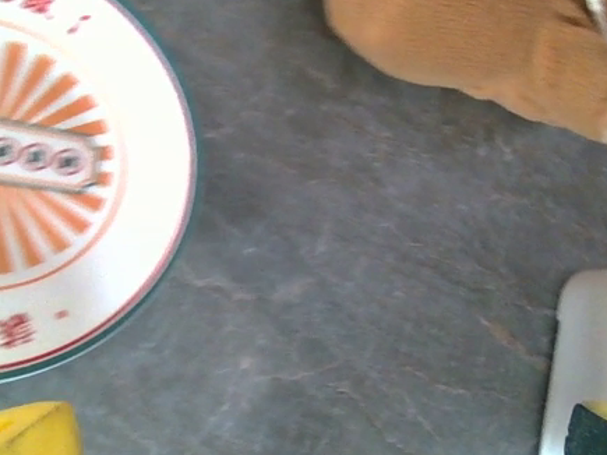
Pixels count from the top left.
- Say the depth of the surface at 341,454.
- Roughly 0.308 metres from the viewpoint.
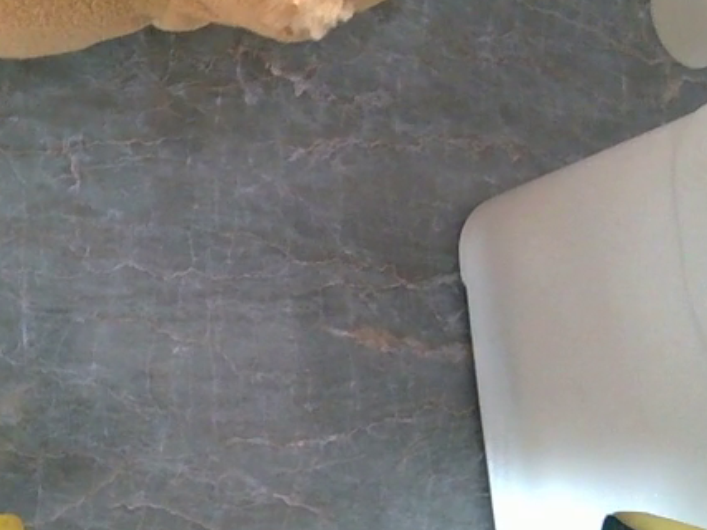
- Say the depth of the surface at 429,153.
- Roughly 0.337 metres from the viewpoint.
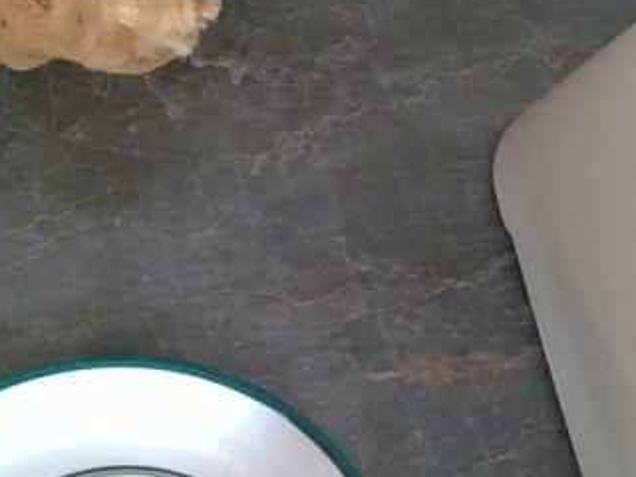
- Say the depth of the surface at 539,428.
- Roughly 0.283 metres from the viewpoint.
